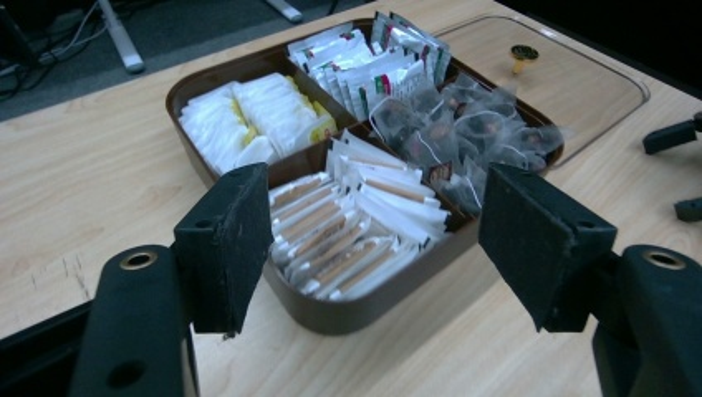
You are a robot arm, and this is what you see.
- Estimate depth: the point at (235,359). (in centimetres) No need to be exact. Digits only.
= 23
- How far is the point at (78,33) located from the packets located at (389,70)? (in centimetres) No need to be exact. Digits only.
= 198
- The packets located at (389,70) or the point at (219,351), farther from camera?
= packets located at (389,70)
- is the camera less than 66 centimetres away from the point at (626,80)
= yep
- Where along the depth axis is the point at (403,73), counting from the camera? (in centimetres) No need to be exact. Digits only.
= 32
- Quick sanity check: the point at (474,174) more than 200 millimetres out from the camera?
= yep
